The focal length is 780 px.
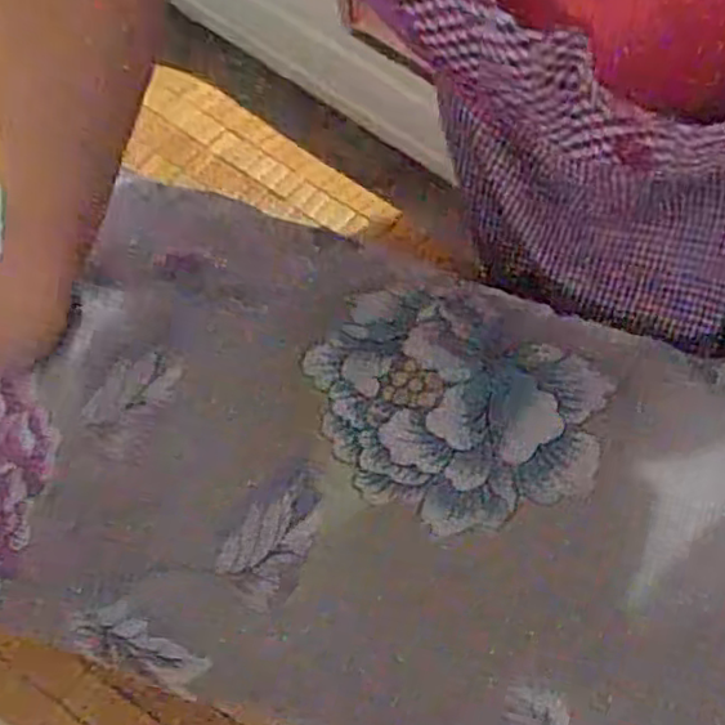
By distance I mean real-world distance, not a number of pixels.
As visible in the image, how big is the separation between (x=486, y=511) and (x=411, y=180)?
759 millimetres

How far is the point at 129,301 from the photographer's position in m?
0.549

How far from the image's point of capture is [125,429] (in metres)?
0.520

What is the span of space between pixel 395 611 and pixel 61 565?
8.46 inches

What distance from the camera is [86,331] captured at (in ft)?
1.808

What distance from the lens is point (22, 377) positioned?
0.548 metres

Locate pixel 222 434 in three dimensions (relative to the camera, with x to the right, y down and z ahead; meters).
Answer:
(-0.087, 0.051, 0.517)

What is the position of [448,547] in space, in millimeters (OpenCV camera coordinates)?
(52, 111, 446)

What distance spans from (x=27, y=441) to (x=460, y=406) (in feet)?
0.921

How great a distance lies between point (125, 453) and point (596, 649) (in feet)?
1.038

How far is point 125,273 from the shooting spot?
1.821ft

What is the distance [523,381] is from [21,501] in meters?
0.331

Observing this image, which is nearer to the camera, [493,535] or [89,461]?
[493,535]

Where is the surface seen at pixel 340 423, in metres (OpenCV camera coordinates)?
(-0.011, 0.040, 0.480)

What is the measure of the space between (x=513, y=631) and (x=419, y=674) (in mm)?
63

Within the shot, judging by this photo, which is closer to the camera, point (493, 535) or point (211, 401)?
point (493, 535)

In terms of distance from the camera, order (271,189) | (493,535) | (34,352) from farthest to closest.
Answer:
1. (271,189)
2. (34,352)
3. (493,535)

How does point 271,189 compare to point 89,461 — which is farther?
point 271,189

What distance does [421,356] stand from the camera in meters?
0.500

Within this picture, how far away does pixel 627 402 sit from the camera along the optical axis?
483 millimetres

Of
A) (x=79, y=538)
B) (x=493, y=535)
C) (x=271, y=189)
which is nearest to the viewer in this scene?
(x=493, y=535)

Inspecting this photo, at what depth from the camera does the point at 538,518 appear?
0.441 metres

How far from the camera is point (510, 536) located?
0.441 meters
